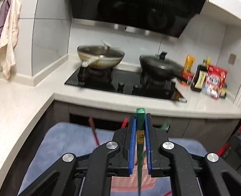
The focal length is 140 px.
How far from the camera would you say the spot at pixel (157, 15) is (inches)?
35.0
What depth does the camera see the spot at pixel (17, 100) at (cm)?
55.2
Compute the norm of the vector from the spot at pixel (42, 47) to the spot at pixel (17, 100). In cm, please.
34.0
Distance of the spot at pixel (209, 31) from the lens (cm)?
104.8
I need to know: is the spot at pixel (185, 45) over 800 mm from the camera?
Yes
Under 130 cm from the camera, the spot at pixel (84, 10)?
Yes
